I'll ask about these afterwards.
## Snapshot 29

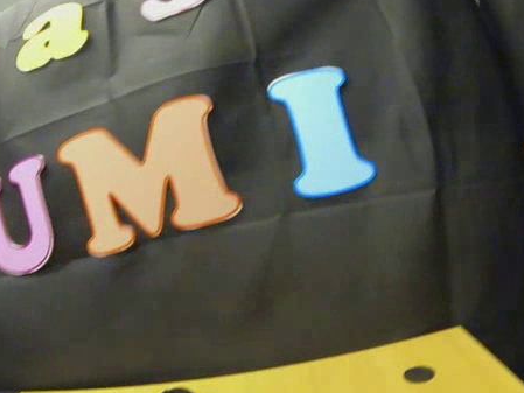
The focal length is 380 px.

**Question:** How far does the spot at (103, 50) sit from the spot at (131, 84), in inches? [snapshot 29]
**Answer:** About 6.1 inches.

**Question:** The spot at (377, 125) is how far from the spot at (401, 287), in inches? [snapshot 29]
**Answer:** About 15.1 inches.

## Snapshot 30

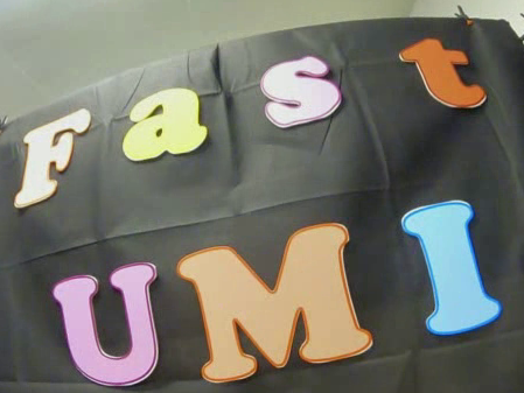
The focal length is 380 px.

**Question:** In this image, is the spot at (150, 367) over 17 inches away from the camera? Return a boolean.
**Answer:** True

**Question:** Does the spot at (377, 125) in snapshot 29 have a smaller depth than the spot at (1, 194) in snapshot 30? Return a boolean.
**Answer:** True

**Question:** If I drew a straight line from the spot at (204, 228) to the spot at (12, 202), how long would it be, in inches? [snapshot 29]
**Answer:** About 20.1 inches.

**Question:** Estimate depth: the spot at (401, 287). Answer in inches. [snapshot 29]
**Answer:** About 29.2 inches.

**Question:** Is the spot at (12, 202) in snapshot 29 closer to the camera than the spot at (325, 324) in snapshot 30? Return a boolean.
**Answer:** False

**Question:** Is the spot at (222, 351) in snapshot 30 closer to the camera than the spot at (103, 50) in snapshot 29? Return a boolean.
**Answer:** True

